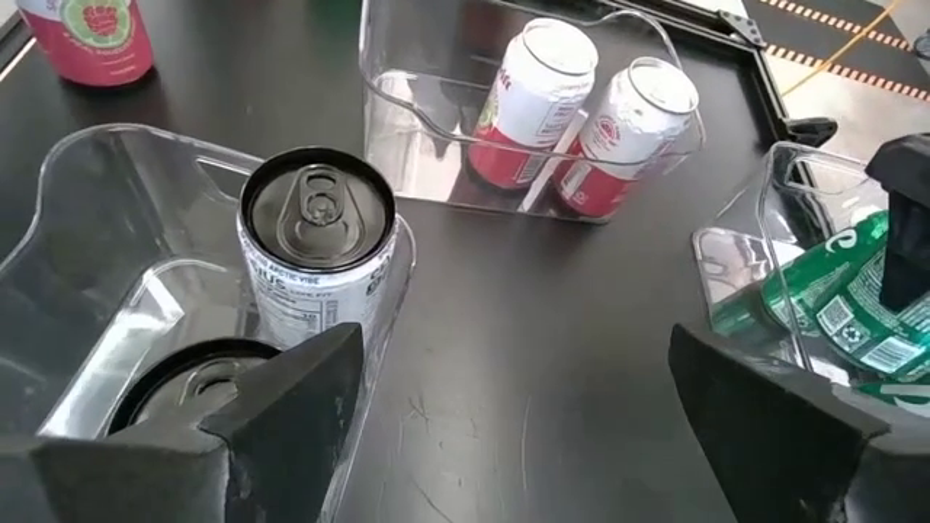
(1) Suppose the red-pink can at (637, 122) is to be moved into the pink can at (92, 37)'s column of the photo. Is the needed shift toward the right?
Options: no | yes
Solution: no
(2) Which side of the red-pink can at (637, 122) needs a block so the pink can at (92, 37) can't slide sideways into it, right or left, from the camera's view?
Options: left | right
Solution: left
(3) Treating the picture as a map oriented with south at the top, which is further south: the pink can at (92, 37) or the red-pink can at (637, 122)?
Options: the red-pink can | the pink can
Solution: the pink can
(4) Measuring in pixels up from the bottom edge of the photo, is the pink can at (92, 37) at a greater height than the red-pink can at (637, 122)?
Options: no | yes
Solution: yes
